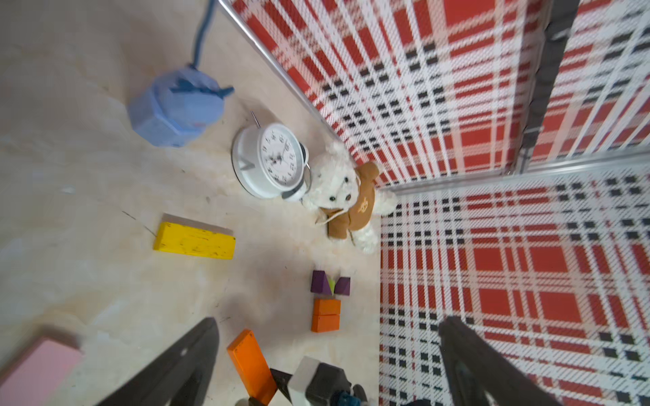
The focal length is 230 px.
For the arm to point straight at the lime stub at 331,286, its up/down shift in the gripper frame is 30 cm down.
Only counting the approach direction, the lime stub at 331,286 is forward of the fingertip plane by 31 cm.
